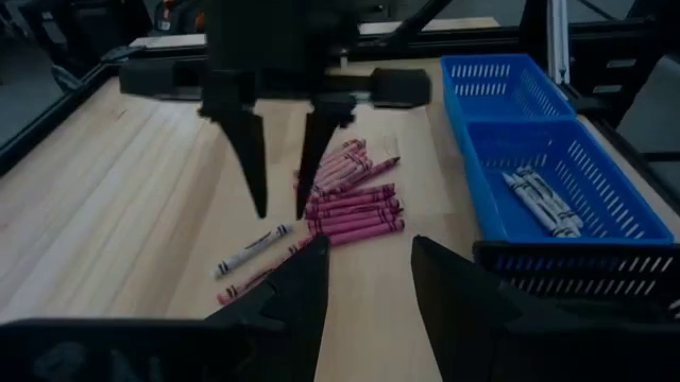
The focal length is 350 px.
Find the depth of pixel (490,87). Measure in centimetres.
about 46.2 centimetres
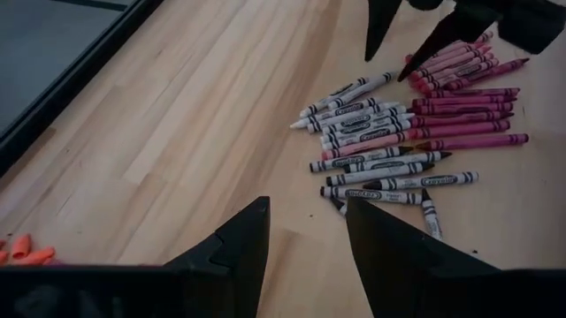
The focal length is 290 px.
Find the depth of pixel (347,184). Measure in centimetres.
about 24.5 centimetres
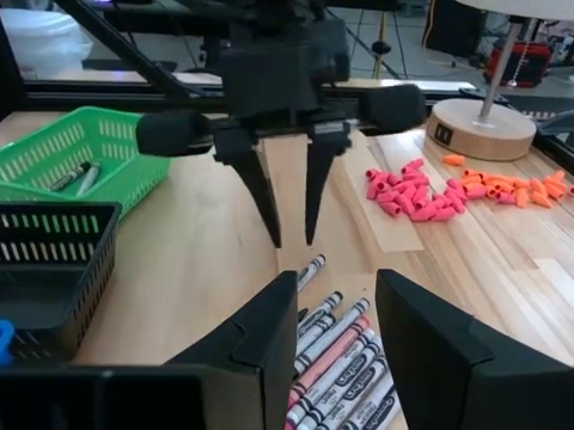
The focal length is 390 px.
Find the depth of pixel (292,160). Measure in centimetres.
about 46.7 centimetres
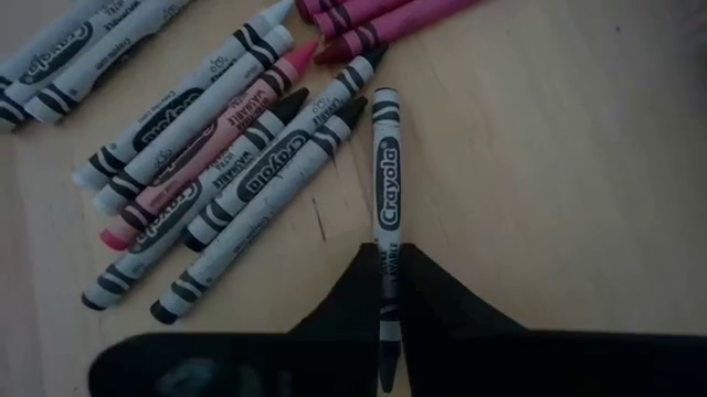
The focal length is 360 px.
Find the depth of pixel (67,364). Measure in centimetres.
about 10.5 centimetres
